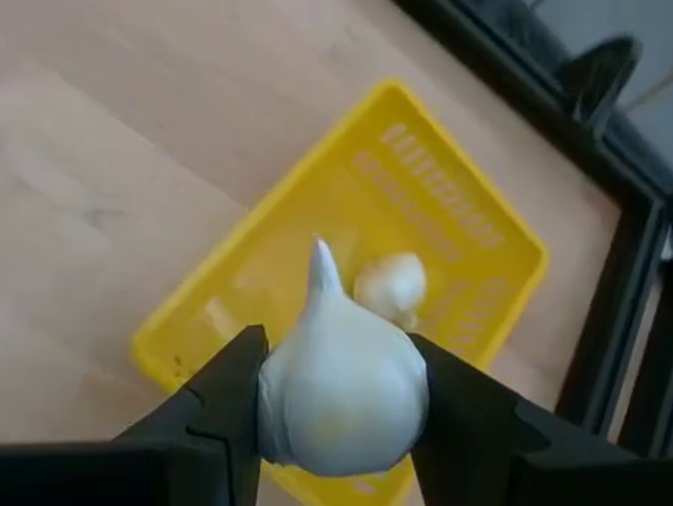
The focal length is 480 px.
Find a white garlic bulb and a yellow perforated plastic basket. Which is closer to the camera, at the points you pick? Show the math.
White garlic bulb: at (343, 374), depth ≈ 8.2 cm
Yellow perforated plastic basket: at (388, 191), depth ≈ 24.3 cm
Comparison: 8.2 < 24.3
Answer: white garlic bulb
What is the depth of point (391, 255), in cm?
22.7
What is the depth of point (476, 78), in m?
0.296
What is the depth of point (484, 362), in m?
0.200
